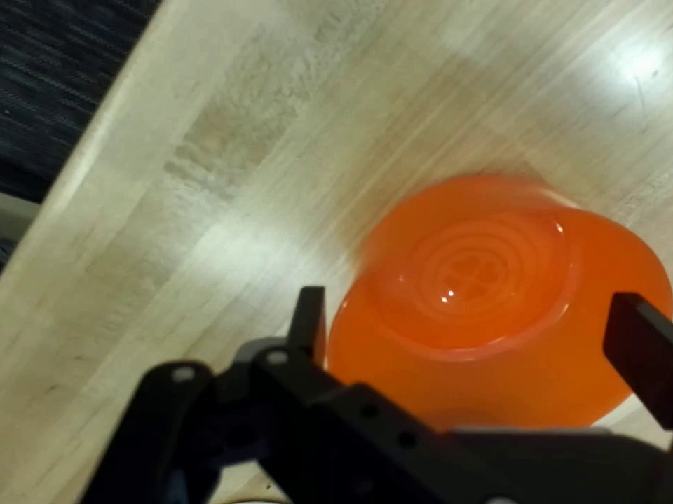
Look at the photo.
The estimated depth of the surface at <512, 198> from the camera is 0.18 m.
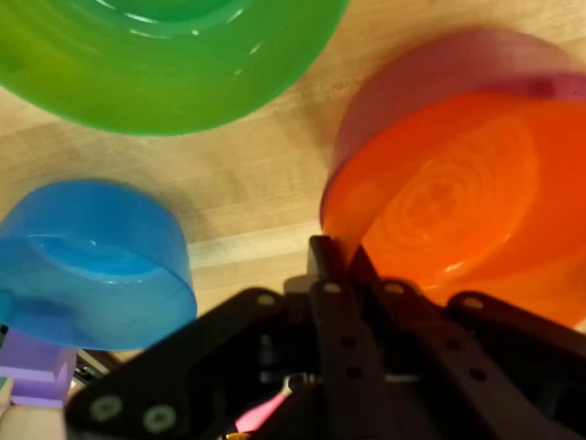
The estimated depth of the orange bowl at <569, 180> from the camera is 0.19 m.
